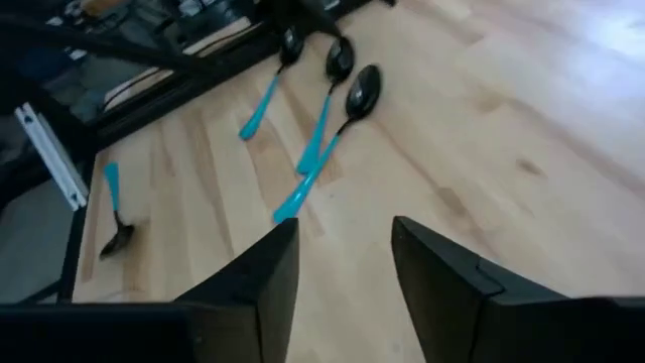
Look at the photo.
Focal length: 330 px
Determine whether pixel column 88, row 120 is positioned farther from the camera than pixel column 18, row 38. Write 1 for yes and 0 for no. 1
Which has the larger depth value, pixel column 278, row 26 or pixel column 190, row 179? pixel column 278, row 26
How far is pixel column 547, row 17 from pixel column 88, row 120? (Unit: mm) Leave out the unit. 652
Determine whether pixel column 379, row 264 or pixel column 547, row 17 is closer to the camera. pixel column 379, row 264
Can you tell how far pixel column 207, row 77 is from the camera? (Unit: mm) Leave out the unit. 499
